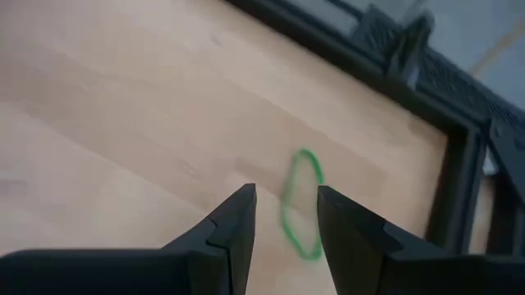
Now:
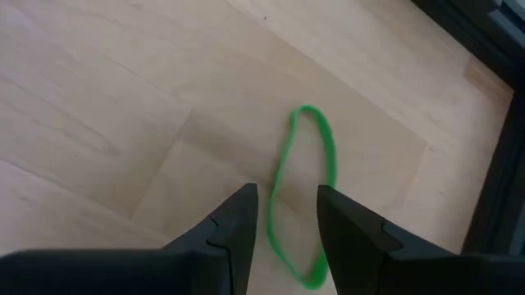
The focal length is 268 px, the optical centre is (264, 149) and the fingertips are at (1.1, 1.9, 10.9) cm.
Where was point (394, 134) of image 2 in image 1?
[363, 166]
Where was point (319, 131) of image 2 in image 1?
[312, 165]
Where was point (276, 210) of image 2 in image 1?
[289, 214]
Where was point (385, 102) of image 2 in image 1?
[354, 146]
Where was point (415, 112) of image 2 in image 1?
[376, 152]
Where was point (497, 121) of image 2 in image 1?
[438, 156]
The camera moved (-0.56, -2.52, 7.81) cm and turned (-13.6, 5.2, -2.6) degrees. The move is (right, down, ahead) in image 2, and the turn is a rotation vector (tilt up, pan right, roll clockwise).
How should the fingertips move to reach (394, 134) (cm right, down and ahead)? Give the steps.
In image 1: (363, 166)
Lens distortion: small
Without the rotation = (363, 166) rotated by (13.6, -5.2, 2.6) degrees = (338, 106)
Parallax in x = 338 - 394 = -56 px
Pixels from centre = 338 - 264 = 74 px
Depth = (focal length × move right - pixels from centre × move ahead) / parallax = (268 × (-0.56) - 74 × 7.81) / (-56) = (-150.08 - 577.94) / (-56) = -728.02 / (-56) = 13.0 cm
Right of the camera = (x - centre x) × depth / focal length = (394 - 264) × 13.0 / 268 = 6.3 cm
Down from the camera = (y - centre y) × depth / focal length = (134 - 149) × 13.0 / 268 = -0.7 cm
Offset = (right, down, depth) - fingertips = (6.3, -0.7, 13.0) - (1.1, 1.9, 10.9) = (5.2, -2.6, 2.1) cm
Between the fingers? no
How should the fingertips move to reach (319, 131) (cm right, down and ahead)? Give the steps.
In image 1: (312, 165)
Lens distortion: small
Without the rotation = (312, 165) rotated by (13.6, -5.2, 2.6) degrees = (288, 103)
Parallax in x = 288 - 319 = -31 px
Pixels from centre = 288 - 264 = 24 px
Depth = (focal length × move right - pixels from centre × move ahead) / parallax = (268 × (-0.56) - 24 × 7.81) / (-31) = (-150.08 - 187.44) / (-31) = -337.52 / (-31) = 10.9 cm
Right of the camera = (x - centre x) × depth / focal length = (319 - 264) × 10.9 / 268 = 2.2 cm
Down from the camera = (y - centre y) × depth / focal length = (131 - 149) × 10.9 / 268 = -0.7 cm
Offset = (right, down, depth) - fingertips = (2.2, -0.7, 10.9) - (1.1, 1.9, 10.9) = (1.1, -2.6, 0.0) cm
Between the fingers? no
